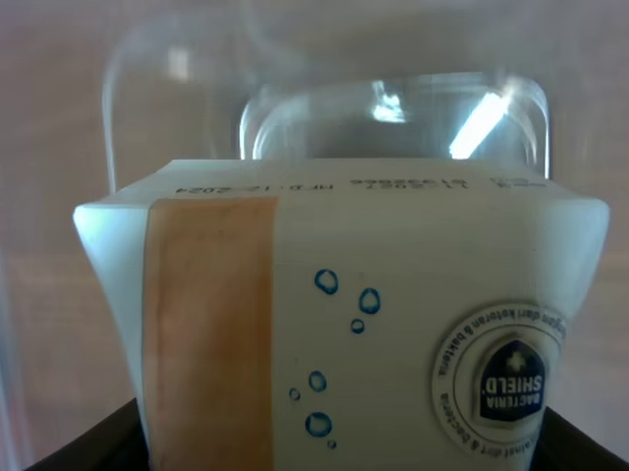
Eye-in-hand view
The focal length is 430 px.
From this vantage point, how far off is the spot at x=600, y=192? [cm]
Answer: 14.0 centimeters
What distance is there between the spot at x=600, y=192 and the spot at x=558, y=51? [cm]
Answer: 4.9 centimeters
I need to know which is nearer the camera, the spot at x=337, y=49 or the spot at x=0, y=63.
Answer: the spot at x=337, y=49
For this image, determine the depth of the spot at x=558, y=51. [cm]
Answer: 13.6 centimeters
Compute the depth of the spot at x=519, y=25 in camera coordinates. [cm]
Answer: 13.7 centimeters
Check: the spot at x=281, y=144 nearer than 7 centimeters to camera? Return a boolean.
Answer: false
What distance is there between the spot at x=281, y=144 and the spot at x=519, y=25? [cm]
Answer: 9.1 centimeters
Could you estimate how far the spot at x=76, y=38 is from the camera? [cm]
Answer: 17.5 centimeters
